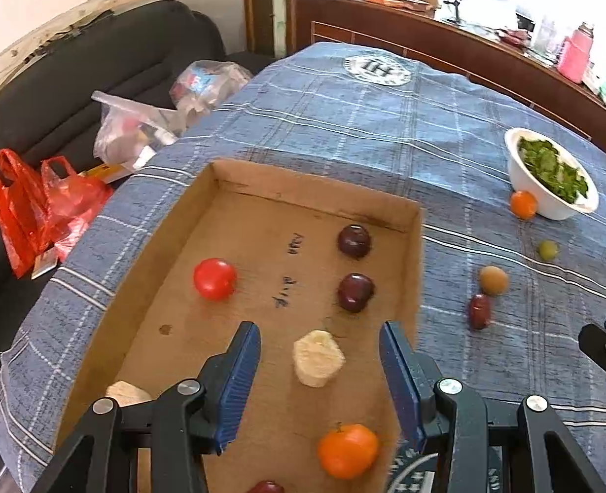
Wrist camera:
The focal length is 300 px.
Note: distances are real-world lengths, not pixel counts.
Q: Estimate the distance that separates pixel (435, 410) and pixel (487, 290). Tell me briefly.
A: The distance of pixel (435, 410) from pixel (487, 290) is about 20.3 centimetres.
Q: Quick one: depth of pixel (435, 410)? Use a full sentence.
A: From the viewpoint of this photo, pixel (435, 410) is 6.8 centimetres away.
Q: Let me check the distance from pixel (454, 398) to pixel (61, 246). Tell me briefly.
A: distance from pixel (454, 398) to pixel (61, 246) is roughly 77.7 centimetres
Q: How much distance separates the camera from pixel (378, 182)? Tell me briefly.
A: Along the camera's viewing axis, pixel (378, 182) is 29.9 centimetres out.
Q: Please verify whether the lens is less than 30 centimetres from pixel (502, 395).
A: Yes.
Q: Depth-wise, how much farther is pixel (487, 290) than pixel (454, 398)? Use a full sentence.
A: The camera's distance to pixel (487, 290) is greater than its distance to pixel (454, 398) by 16.1 centimetres.
